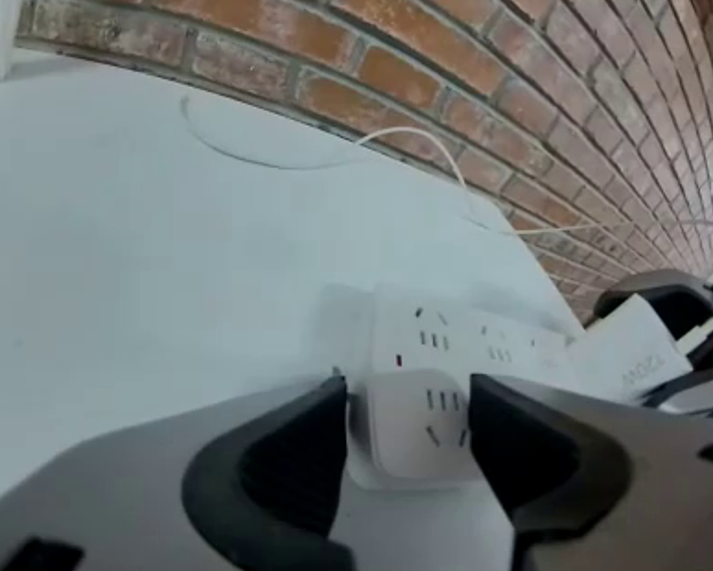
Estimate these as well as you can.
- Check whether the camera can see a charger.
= Yep.
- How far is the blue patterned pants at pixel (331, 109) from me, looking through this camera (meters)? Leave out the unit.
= No blue patterned pants in view.
